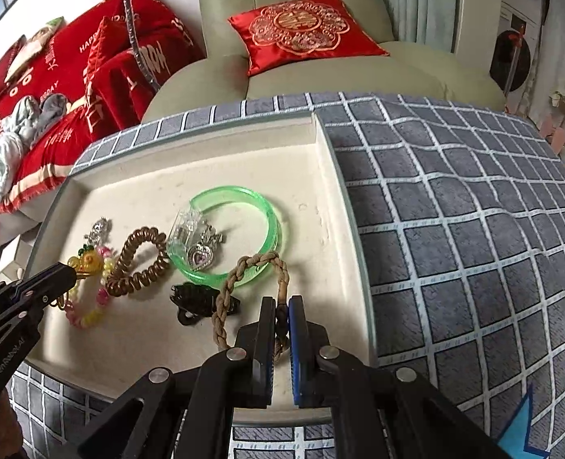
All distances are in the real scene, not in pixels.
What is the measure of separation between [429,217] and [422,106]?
0.177 metres

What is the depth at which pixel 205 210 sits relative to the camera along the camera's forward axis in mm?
184

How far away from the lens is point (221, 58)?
64.5 centimetres

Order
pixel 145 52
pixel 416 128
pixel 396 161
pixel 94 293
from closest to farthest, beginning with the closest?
pixel 94 293, pixel 396 161, pixel 416 128, pixel 145 52

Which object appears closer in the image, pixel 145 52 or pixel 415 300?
pixel 415 300

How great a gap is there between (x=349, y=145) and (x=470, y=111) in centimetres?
21.4

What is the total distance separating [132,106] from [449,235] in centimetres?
81.7

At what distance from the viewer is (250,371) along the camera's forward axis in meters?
0.071

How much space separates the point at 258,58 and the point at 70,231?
25.34 inches

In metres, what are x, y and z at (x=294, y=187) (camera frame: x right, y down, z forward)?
(0.009, -0.032, 0.190)

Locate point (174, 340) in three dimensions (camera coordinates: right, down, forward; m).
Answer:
(-0.066, 0.067, 0.133)

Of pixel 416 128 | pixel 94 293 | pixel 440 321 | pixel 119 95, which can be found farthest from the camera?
pixel 119 95

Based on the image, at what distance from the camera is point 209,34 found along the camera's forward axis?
741 millimetres

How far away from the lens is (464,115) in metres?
0.236

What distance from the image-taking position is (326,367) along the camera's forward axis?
0.070m

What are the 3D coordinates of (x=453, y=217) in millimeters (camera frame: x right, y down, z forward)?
(131, -11, 159)

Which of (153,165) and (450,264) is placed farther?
(153,165)

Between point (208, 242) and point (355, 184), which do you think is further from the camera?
point (355, 184)

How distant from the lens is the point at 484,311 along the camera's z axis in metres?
0.118

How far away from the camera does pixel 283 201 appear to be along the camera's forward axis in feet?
0.600

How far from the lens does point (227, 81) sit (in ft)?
1.745

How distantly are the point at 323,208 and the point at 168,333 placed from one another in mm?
134

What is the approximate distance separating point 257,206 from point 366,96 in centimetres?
19.7
